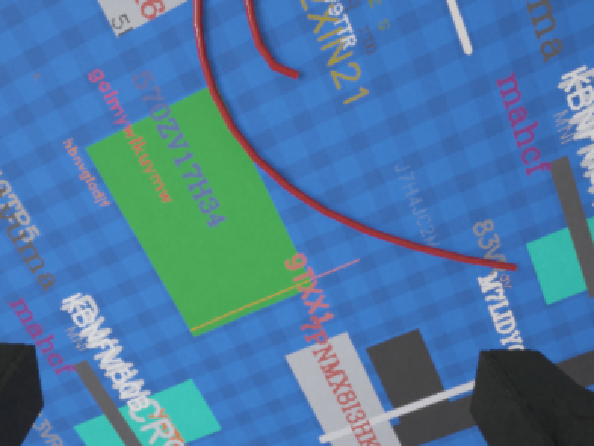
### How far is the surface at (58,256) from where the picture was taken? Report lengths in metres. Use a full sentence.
Along the camera's viewing axis, the surface at (58,256) is 0.379 m out.

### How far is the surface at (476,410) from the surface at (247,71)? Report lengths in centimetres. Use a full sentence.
The distance from the surface at (476,410) to the surface at (247,71) is 27.9 cm.

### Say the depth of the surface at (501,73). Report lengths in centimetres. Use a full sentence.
Relative to the camera, the surface at (501,73) sits at a depth of 35.4 cm.

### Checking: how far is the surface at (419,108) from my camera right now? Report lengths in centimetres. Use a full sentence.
Along the camera's viewing axis, the surface at (419,108) is 35.9 cm out.

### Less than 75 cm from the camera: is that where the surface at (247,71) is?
Yep

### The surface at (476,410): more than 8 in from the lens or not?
Nope

